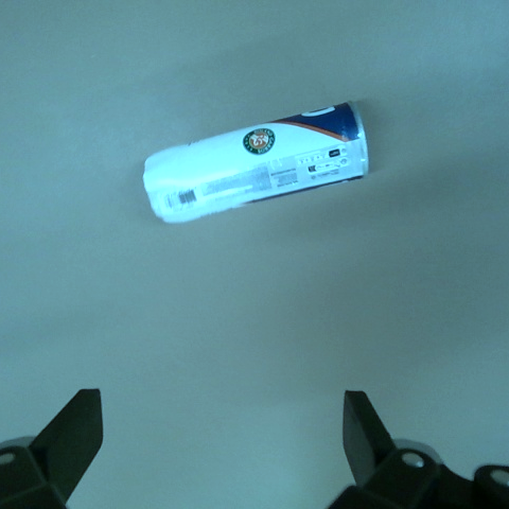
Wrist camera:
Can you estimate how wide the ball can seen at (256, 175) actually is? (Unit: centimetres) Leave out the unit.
7.0

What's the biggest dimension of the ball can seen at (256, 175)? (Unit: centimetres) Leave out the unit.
21.0

